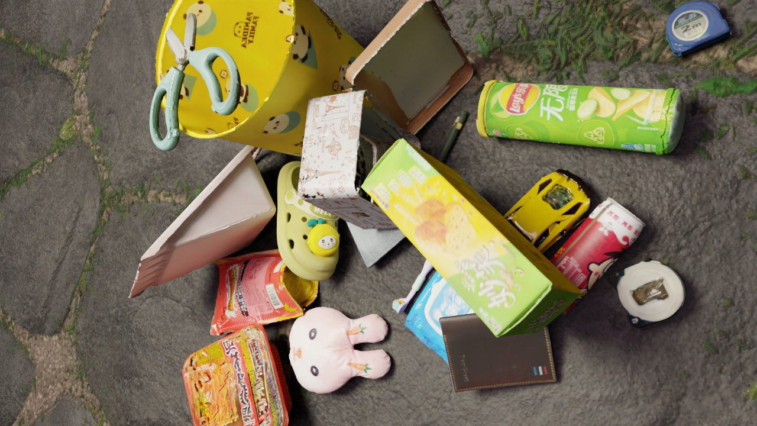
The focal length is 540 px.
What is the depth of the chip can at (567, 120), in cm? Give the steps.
Opposite edges: (477, 111), (683, 122)
Physical span across the line of sight: about 23.9 cm
Span in the image = sqrt((683 - 477)^2 + (122 - 111)^2) = 206 px
Distance from the camera = focal length * physical span / span in the image = 540 * 23.9 / 206 = 62.7 cm
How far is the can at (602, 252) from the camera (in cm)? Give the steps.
Opposite edges: (645, 225), (564, 312)
Physical span across the line of sight: about 13.3 cm
Span in the image = sqrt((645 - 564)^2 + (312 - 225)^2) = 119 px
Distance from the camera = focal length * physical span / span in the image = 540 * 13.3 / 119 = 60.4 cm
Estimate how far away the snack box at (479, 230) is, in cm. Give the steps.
Opposite edges: (378, 159), (547, 324)
Physical span across the line of sight: about 24.6 cm
Span in the image = sqrt((547 - 378)^2 + (324 - 159)^2) = 236 px
Distance from the camera = focal length * physical span / span in the image = 540 * 24.6 / 236 = 56.3 cm
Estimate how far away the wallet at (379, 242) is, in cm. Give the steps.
Opposite edges: (351, 236), (404, 236)
Physical span across the line of sight: about 7.6 cm
Span in the image = 404 - 351 = 53 px
Distance from the camera = focal length * physical span / span in the image = 540 * 7.6 / 53 = 77.4 cm
